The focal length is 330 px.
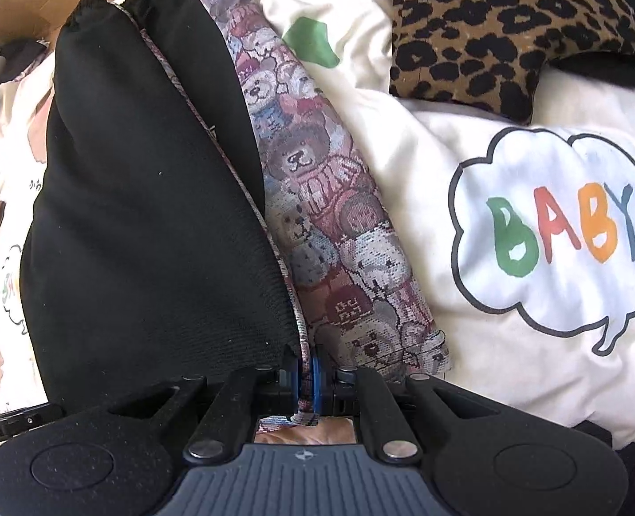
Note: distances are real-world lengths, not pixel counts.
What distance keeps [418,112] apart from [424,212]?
0.07 metres

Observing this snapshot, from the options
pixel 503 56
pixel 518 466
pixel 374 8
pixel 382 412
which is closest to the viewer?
pixel 518 466

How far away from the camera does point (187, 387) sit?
7.3cm

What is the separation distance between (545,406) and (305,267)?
166 millimetres

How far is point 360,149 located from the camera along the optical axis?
0.19m

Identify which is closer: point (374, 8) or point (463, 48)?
point (463, 48)

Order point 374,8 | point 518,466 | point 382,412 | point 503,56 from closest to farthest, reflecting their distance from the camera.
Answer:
point 518,466, point 382,412, point 503,56, point 374,8

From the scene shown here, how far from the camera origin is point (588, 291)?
150 mm

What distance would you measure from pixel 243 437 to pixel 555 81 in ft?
0.85

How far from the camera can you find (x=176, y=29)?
24.0cm

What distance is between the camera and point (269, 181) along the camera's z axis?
200 millimetres

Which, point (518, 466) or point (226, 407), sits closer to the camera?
point (518, 466)

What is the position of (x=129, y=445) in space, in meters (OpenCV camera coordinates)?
(-0.036, 0.036, 0.048)

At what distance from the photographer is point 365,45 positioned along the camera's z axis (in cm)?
19.5

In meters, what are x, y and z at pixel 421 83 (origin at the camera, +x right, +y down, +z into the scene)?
(0.061, -0.103, 0.168)

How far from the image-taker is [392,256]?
0.17 meters

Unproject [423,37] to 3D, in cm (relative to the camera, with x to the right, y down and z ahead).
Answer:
(7.0, -14.4, 17.2)

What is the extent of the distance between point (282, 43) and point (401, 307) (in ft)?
0.65

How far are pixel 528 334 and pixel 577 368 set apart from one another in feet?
0.14

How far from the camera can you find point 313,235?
19.0 centimetres

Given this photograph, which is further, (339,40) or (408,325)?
(339,40)

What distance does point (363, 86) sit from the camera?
196 mm

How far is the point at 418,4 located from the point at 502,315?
0.684 ft
